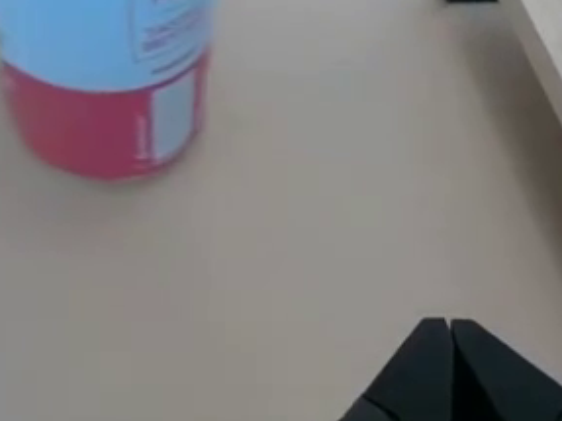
Operator: i need the depth for the point at [521, 206]
(Unit: metres) Roughly is fine. Answer in JSON.
Robot: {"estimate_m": 0.25}
Operator: Ranking the point at [145, 36] and the point at [263, 245] by distance from the camera, which comes out farther? Answer in JSON.
Robot: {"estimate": "point at [263, 245]"}
Operator: From this vantage point, how far off is the point at [545, 138] (metres)? Roughly is fine. Answer in JSON.
Robot: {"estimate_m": 0.28}
Operator: What depth would a depth sensor at the camera report for the point at [91, 398] (metres)? Roughly is fine. Answer in JSON.
Robot: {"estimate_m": 0.19}
